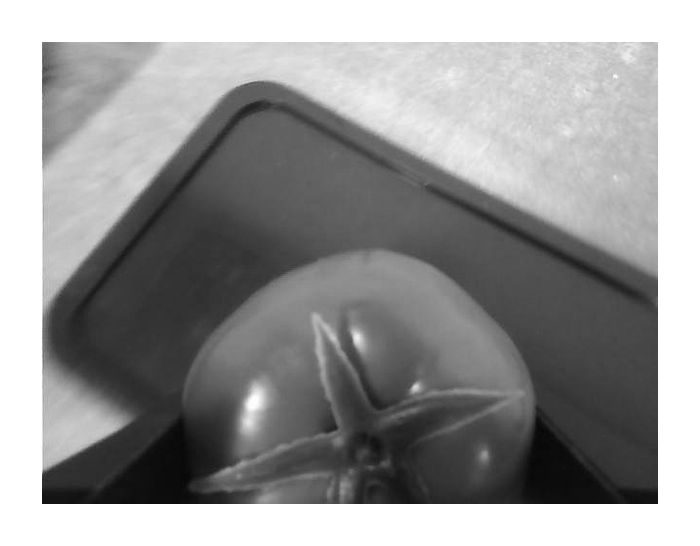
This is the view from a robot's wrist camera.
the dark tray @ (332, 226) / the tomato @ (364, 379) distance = 0.122 m
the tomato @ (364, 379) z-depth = 0.084 m
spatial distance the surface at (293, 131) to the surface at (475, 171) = 0.090 m
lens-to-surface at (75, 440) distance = 0.173 m
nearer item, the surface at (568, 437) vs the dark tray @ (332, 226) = The surface at (568, 437)
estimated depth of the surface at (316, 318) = 0.088 m
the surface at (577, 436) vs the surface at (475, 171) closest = The surface at (577, 436)
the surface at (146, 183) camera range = 0.208 m
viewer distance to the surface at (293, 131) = 0.213 m
